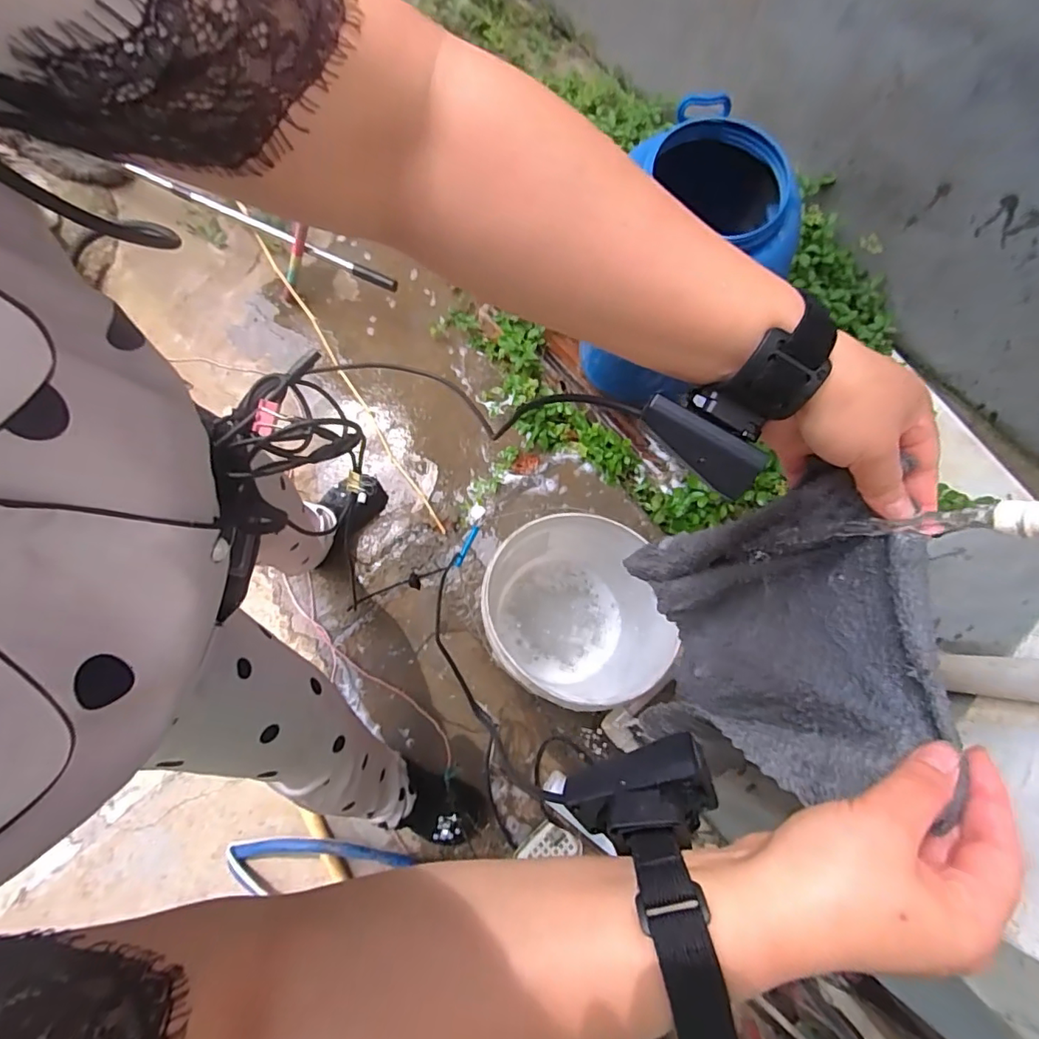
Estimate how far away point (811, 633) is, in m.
0.38
